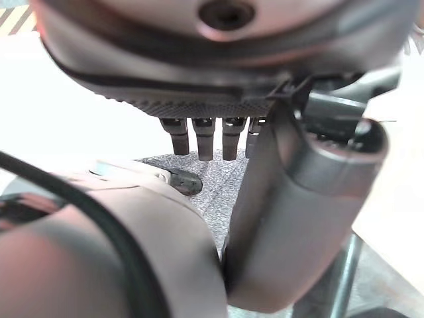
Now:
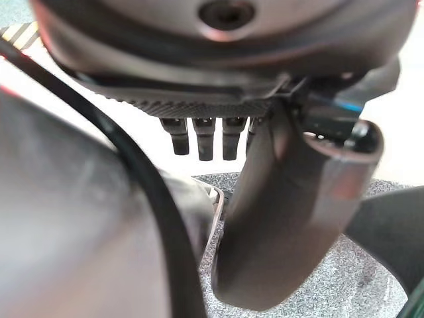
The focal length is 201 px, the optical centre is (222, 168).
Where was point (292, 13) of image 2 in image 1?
on the gripper
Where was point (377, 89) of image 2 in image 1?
on the gripper
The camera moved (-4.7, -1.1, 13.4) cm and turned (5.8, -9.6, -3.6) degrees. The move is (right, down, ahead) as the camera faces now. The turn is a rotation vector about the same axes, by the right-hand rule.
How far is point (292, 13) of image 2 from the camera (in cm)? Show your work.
Match in image 1: it moves with the camera, so can't triangulate
Estimated depth ≈ 4.3 cm
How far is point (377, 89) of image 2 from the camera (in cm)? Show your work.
Match in image 1: it moves with the camera, so can't triangulate
Estimated depth ≈ 5.7 cm
